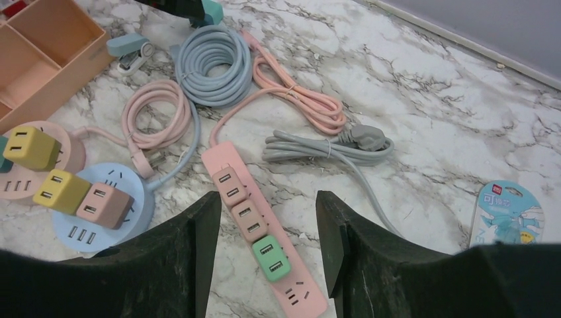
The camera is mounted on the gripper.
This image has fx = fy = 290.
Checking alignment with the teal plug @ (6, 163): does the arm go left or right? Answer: Left
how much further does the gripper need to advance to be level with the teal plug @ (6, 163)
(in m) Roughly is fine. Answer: 0.14 meters
